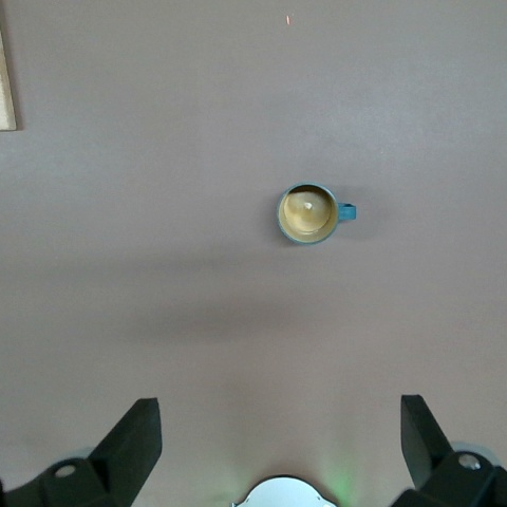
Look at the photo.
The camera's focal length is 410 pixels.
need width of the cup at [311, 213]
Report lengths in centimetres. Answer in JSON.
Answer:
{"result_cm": 9.2}
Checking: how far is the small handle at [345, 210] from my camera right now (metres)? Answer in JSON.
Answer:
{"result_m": 0.591}
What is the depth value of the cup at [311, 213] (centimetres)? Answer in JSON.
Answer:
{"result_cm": 62.4}
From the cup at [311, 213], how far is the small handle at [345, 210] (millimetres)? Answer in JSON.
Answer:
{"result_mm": 60}
